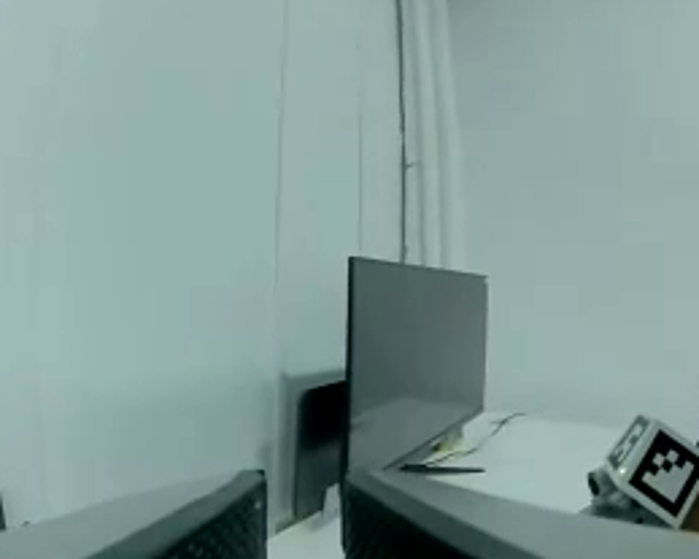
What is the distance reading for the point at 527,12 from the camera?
1.339 metres

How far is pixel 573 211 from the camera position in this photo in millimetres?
1291

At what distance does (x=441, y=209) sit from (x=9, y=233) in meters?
1.206

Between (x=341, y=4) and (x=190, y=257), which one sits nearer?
(x=190, y=257)

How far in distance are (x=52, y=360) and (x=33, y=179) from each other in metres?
0.224

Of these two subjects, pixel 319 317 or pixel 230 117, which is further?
pixel 319 317

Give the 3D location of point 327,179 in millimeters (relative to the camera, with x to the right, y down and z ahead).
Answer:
(-49, -235, 931)

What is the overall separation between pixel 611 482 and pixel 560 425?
1157mm

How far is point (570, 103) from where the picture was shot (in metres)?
1.282

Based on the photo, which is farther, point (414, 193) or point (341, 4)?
point (414, 193)

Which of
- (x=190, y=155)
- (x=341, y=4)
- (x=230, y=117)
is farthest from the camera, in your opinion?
(x=341, y=4)

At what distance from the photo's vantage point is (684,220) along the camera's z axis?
111.3 centimetres

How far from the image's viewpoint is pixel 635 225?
119.2cm

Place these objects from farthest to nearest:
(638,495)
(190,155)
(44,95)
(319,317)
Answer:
(319,317) > (190,155) > (44,95) > (638,495)

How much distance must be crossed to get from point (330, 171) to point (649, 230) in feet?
3.459

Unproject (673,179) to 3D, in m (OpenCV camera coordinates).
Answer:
(1.058, -0.323, 1.124)

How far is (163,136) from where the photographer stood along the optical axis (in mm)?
566

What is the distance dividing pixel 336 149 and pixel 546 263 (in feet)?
2.782

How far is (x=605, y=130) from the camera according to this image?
1228 mm

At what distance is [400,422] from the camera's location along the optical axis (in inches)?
27.68

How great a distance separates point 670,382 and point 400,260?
0.982m

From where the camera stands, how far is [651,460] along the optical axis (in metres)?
0.264

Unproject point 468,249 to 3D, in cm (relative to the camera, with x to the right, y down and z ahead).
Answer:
(43.8, -10.9, 147.0)
